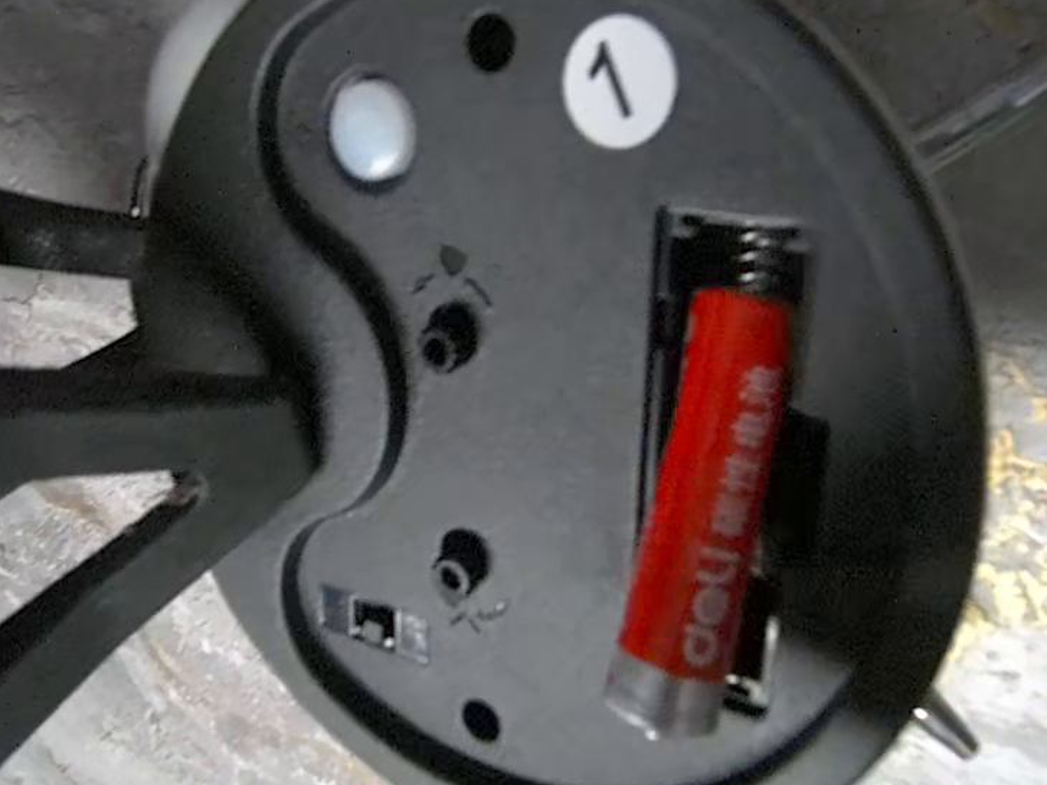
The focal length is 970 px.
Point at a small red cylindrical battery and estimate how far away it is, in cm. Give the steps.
Pixel: (679, 634)
Edge pixels: (653, 503), (757, 526)
Apparent size = sqrt((757 - 653)^2 + (526 - 503)^2) = 107 px
Physical size: about 1.1 cm
Depth = focal length * physical size / apparent size = 970 * 1.1 / 107 = 10.0 cm
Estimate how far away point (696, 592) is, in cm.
10.1
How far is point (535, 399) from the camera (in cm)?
12.0
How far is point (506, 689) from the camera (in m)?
0.133
